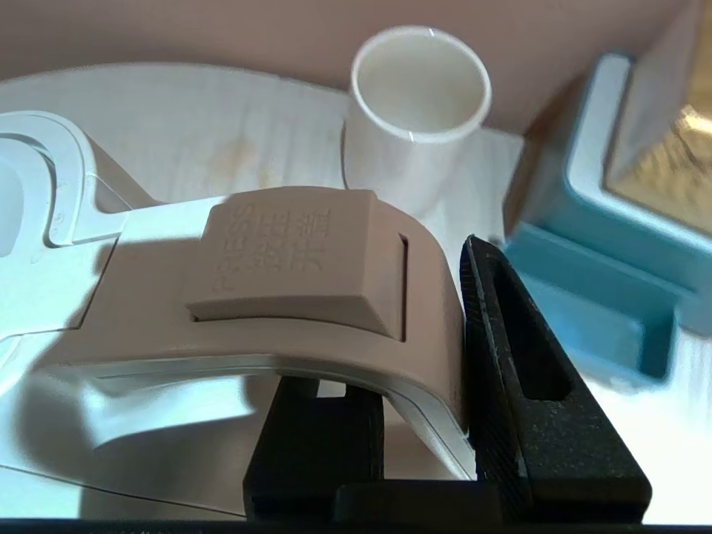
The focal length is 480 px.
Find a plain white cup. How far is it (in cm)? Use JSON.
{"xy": [422, 93], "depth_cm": 28.1}
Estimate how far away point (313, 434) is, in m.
0.075
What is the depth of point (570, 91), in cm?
31.9
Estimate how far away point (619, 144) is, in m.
0.245
